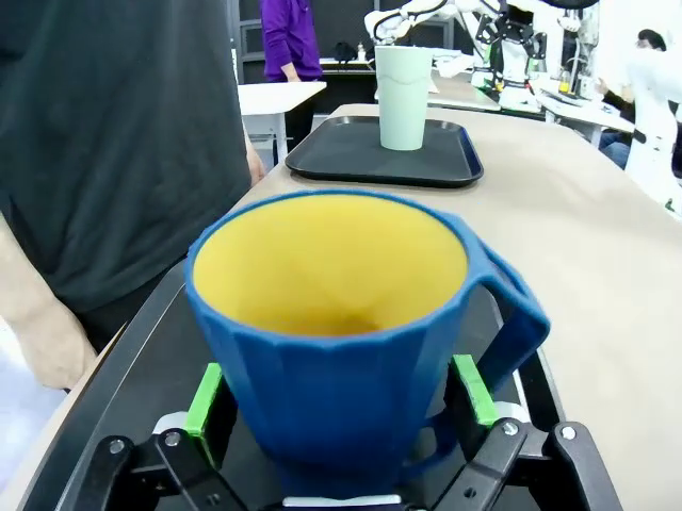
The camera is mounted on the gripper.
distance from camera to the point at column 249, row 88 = 130.0 cm
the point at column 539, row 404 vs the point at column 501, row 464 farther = the point at column 539, row 404
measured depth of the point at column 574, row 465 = 7.1 cm
